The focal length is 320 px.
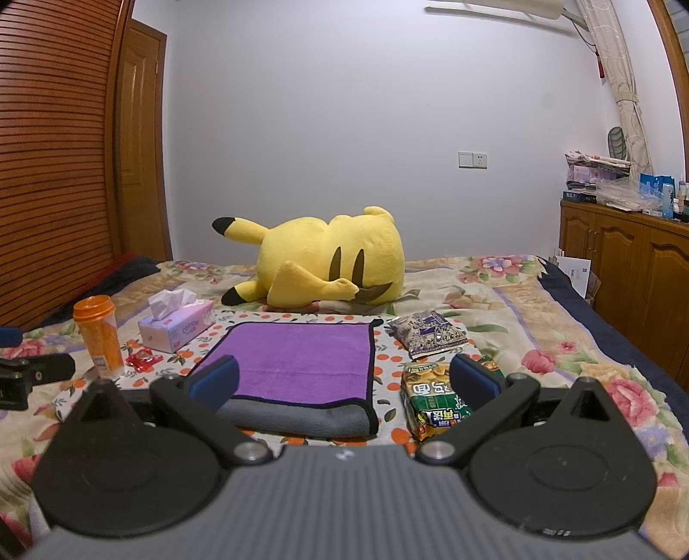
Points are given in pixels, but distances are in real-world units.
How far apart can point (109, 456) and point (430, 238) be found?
187.3 cm

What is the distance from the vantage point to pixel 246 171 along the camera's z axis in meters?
1.829

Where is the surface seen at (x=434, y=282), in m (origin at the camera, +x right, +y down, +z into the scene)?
(0.268, 0.002, 0.940)

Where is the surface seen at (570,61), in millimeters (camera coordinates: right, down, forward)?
(1479, -1451, 1307)

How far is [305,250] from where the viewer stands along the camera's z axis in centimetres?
78.3

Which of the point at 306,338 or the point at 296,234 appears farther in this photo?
the point at 296,234

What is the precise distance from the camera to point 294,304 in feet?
2.498

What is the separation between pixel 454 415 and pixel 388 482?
12.78 inches

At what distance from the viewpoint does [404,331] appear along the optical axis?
57.0 centimetres

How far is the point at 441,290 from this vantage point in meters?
0.876

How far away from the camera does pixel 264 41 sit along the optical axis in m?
1.561

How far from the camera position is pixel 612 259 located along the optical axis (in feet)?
3.666

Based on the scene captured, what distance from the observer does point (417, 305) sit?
788 mm

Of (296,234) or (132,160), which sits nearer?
(296,234)

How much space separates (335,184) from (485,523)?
1860 mm

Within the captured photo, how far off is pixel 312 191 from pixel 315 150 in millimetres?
248

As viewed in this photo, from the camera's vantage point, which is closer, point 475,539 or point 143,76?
point 475,539
